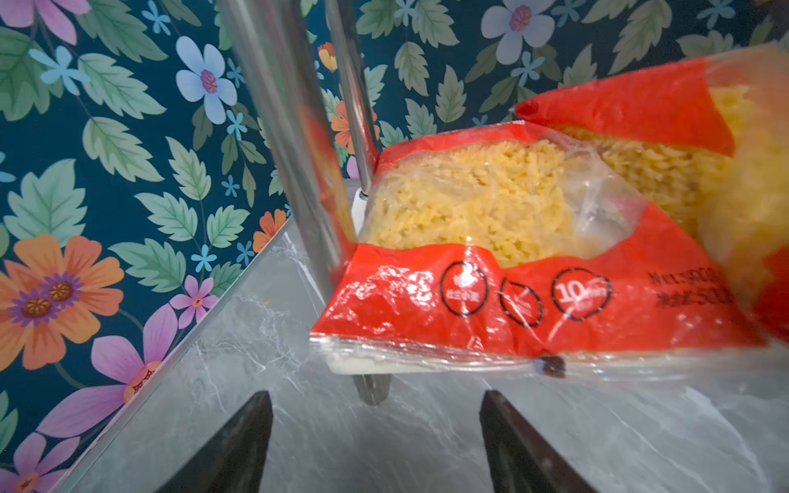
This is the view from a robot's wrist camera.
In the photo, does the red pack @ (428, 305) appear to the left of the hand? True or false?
False.
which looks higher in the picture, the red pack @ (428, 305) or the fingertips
The red pack @ (428, 305).
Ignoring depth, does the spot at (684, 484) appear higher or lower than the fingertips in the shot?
Lower.
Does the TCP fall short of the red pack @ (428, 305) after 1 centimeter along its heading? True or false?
True.
